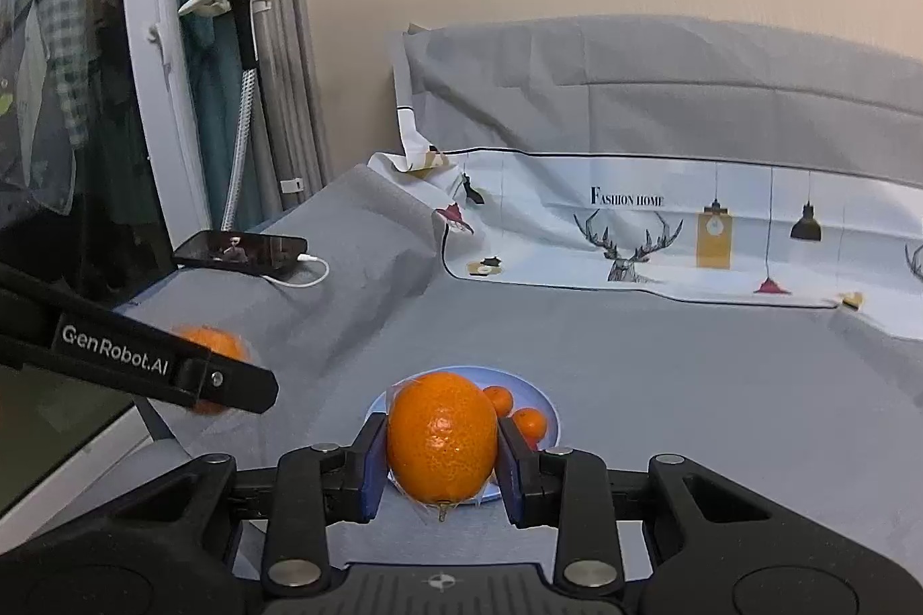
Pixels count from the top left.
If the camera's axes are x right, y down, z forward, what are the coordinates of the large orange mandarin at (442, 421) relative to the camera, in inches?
(0.0, 1.0, 4.7)
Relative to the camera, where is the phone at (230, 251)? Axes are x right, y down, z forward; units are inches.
(-9.8, -2.7, 21.4)
